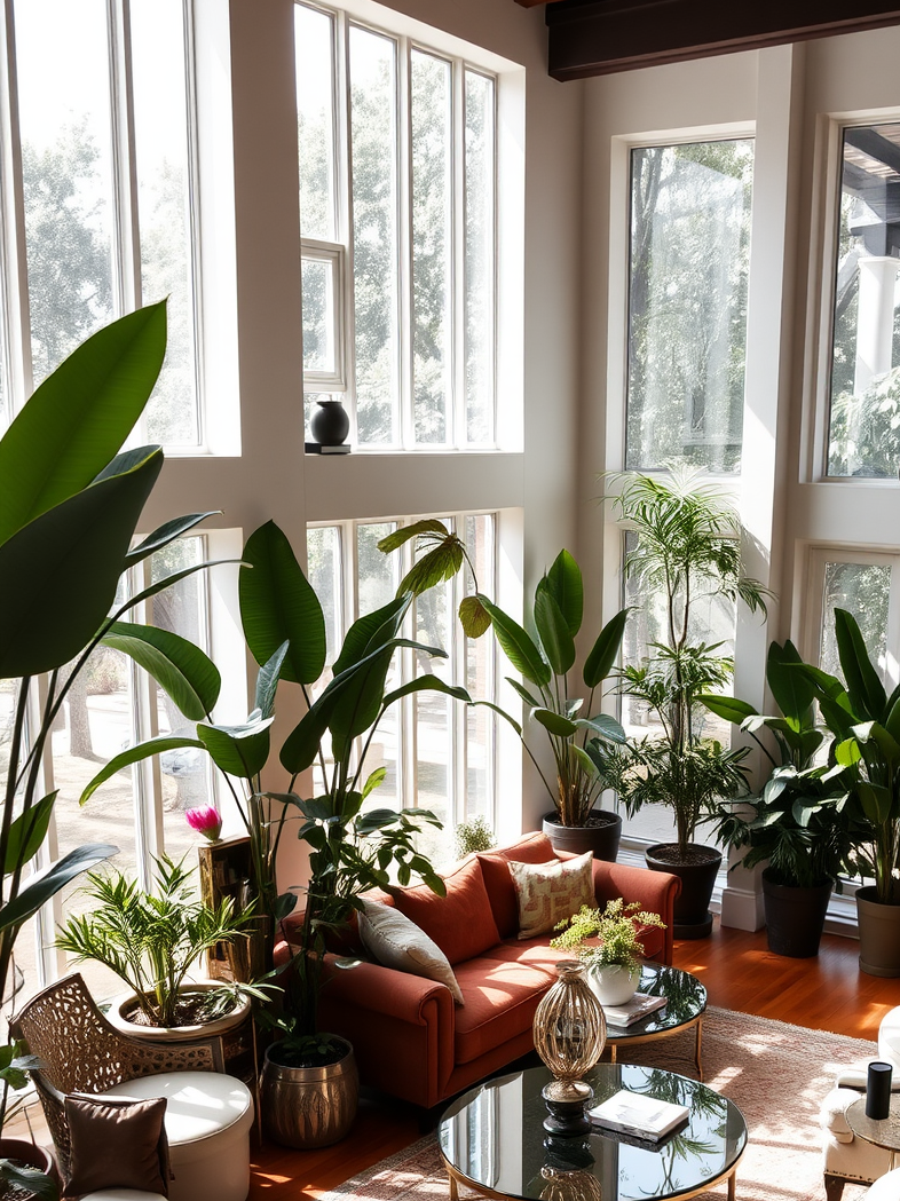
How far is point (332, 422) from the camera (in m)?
6.426
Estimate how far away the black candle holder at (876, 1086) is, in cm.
403.5
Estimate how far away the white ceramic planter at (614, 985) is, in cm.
570.3
